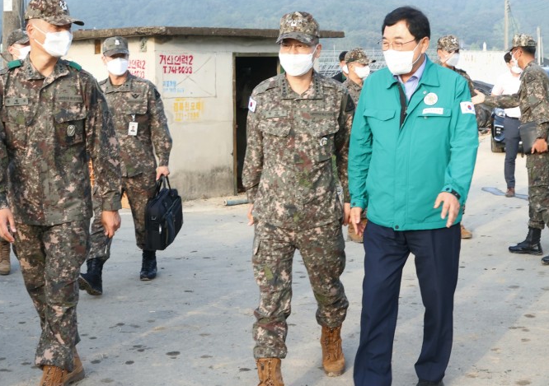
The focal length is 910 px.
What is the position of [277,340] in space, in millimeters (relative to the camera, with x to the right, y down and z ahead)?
(14, 739, 4591)

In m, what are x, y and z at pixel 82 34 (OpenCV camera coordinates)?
(-2.50, -2.07, 11.81)

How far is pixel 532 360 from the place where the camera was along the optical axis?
5324 millimetres

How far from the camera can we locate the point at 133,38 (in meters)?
11.6

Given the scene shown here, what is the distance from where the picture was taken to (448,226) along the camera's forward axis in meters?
4.45

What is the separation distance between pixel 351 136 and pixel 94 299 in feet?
9.69

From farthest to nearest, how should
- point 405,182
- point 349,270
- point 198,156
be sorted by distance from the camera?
1. point 198,156
2. point 349,270
3. point 405,182

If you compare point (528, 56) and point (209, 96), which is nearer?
point (528, 56)

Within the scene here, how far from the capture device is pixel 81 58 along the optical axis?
40.4ft

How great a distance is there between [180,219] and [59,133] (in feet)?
8.47

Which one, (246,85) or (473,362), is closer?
(473,362)

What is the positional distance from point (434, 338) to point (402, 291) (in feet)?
7.96

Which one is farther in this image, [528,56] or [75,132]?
[528,56]

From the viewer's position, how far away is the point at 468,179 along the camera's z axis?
4.36 meters

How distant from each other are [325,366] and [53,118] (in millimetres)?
2024

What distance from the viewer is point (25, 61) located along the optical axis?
462cm

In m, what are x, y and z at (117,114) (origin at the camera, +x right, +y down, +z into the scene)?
(-1.26, -0.63, 7.29)

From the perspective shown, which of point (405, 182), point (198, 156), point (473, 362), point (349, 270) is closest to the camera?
point (405, 182)

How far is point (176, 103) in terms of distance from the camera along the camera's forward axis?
11.7 meters

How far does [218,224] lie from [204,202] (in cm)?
163

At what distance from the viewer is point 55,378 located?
4.48 metres

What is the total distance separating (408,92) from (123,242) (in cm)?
510

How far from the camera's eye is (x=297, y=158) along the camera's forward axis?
4755 millimetres
